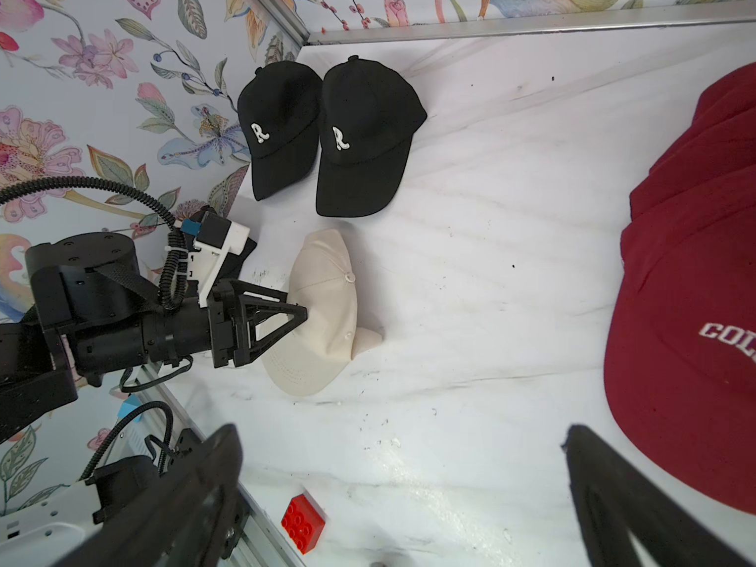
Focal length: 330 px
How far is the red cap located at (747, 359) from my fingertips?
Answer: 26.0 centimetres
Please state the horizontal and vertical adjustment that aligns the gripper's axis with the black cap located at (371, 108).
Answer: left 4.5 centimetres / up 5.7 centimetres
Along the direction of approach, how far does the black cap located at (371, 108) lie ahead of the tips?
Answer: 41.8 centimetres
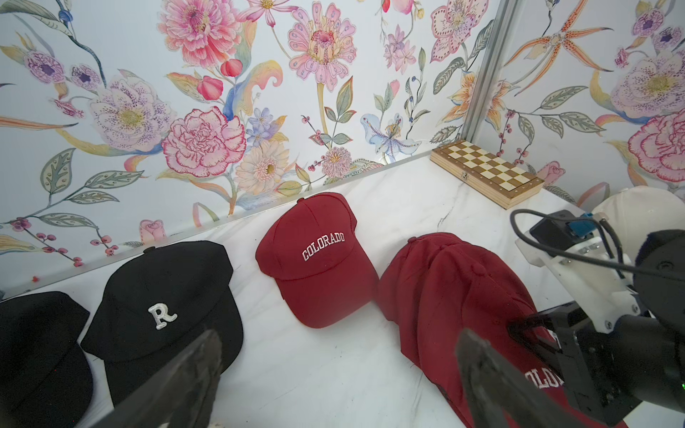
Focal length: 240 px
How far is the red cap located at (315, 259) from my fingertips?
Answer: 29.3 centimetres
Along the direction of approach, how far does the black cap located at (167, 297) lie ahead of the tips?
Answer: 17.9 centimetres
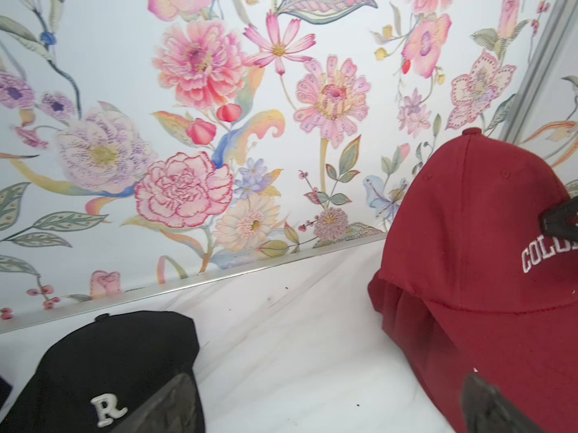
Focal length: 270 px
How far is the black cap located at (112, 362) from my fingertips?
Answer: 33.4 centimetres
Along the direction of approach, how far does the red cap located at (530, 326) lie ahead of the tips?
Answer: 7.9 centimetres
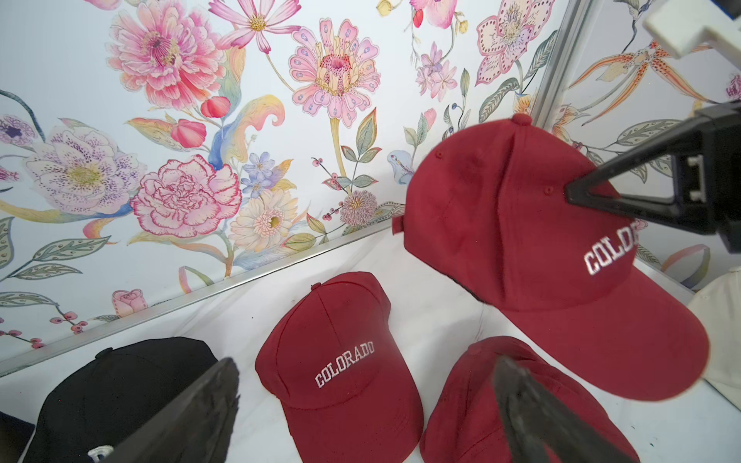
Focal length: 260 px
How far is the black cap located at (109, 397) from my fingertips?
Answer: 35.1 centimetres
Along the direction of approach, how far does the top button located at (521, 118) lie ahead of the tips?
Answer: 17.1 centimetres
